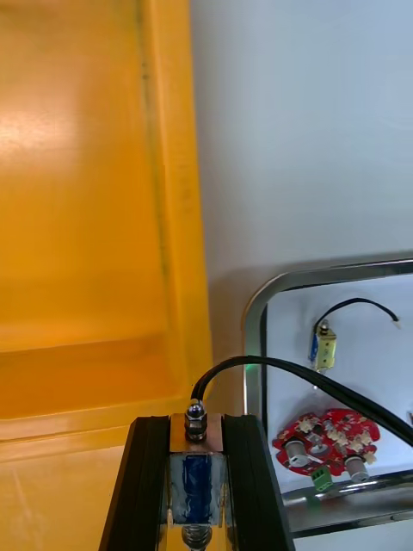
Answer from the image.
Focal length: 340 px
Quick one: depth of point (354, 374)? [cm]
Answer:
28.5 centimeters
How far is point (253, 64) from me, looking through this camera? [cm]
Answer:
20.6 centimeters
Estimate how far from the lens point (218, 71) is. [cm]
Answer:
20.5 centimeters
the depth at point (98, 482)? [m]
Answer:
0.290 meters
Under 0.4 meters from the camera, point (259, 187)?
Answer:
yes
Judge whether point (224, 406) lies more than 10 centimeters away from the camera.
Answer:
yes
